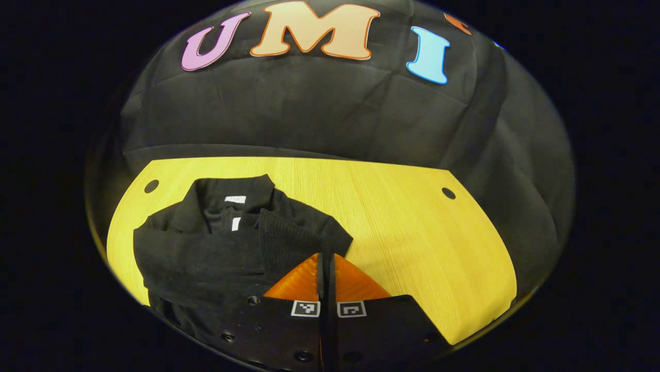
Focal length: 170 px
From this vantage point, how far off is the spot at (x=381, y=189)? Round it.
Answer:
34 centimeters
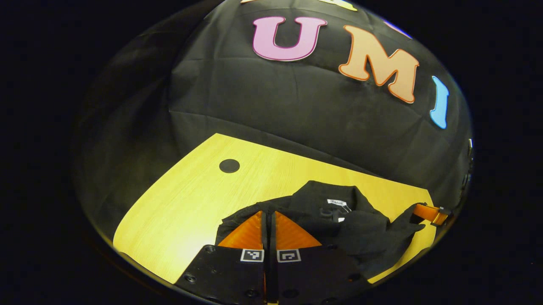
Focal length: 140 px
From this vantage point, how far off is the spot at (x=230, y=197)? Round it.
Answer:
23 centimeters
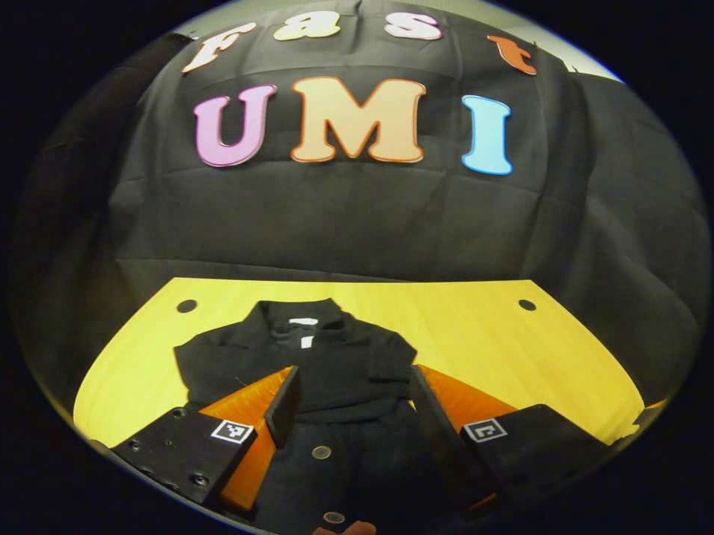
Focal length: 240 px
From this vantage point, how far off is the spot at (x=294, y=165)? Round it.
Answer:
56 centimeters
